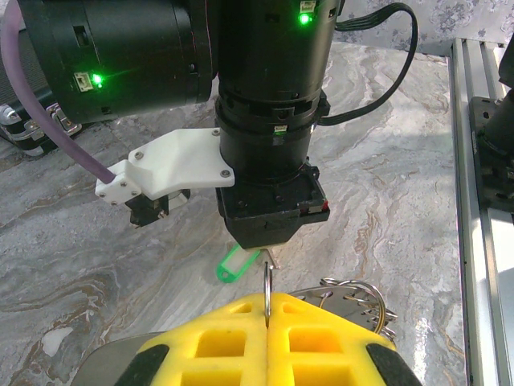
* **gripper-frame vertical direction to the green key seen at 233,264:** Down.
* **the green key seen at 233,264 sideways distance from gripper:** Left by 2.6 centimeters.
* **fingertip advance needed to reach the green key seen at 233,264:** 13.9 centimeters.
